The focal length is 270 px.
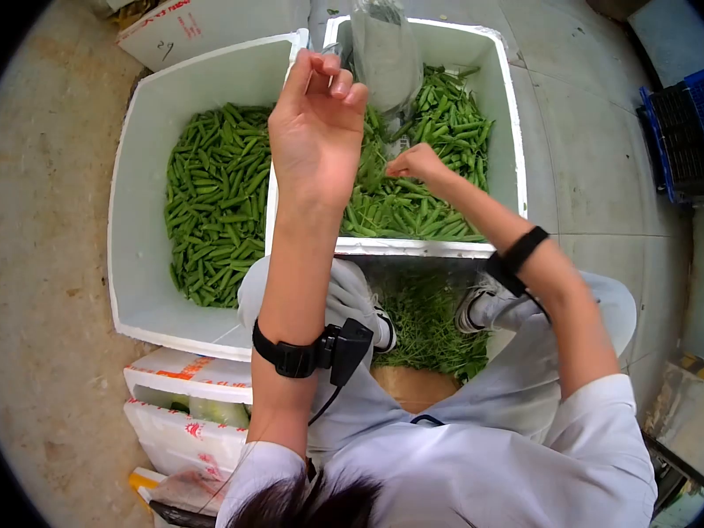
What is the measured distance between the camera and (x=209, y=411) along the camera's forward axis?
46.9 cm

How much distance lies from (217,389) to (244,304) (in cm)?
25.8

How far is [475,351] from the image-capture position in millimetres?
673

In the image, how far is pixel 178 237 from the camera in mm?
599

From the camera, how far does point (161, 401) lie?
529 mm

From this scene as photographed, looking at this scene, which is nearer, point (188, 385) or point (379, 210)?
point (188, 385)

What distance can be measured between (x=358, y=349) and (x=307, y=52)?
0.25 metres

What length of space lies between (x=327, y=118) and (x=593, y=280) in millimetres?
397

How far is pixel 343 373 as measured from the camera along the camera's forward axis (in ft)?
0.85

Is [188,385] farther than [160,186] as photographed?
No

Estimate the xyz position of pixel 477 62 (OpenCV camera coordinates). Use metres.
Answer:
(0.332, -0.553, 0.522)

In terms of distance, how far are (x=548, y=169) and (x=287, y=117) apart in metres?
0.83

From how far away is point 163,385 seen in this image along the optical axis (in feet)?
1.33

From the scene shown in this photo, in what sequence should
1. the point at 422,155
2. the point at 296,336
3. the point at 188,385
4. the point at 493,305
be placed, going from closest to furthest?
the point at 296,336, the point at 422,155, the point at 188,385, the point at 493,305

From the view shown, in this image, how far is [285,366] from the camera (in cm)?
22.4

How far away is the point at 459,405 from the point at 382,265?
15.73 inches

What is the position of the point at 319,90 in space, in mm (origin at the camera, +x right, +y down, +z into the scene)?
(-27, -134, 177)

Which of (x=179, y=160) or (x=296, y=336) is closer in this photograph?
(x=296, y=336)

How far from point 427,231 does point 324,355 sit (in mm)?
428

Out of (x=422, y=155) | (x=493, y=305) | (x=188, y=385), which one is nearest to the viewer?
(x=422, y=155)

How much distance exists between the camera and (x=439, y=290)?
668mm

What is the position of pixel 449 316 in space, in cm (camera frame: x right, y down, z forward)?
(25.9, 13.9, 67.6)

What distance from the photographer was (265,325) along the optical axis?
223 millimetres
